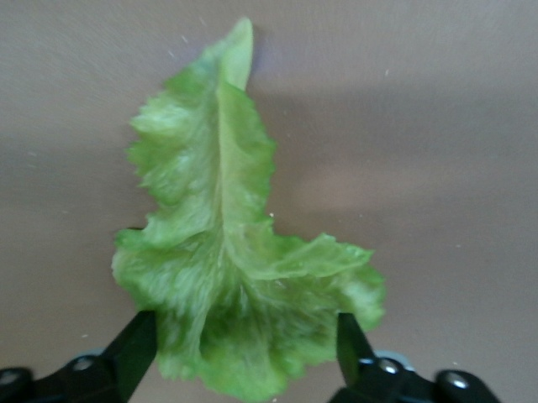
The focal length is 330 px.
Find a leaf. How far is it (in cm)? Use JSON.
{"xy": [226, 252], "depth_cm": 14.0}
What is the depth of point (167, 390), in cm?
18.0
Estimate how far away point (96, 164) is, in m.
0.14
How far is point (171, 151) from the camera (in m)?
0.13
